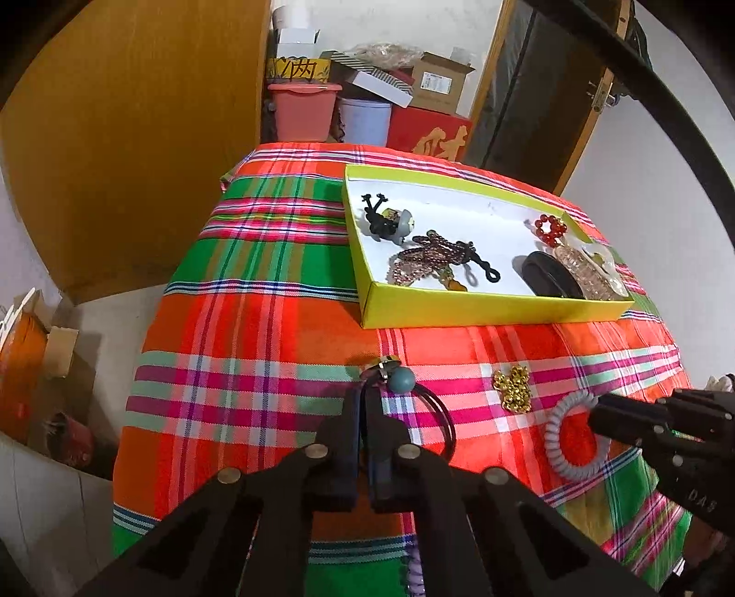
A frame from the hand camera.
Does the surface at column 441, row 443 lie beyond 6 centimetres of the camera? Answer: Yes
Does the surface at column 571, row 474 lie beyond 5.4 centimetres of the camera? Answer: Yes
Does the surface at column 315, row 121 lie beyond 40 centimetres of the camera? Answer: Yes
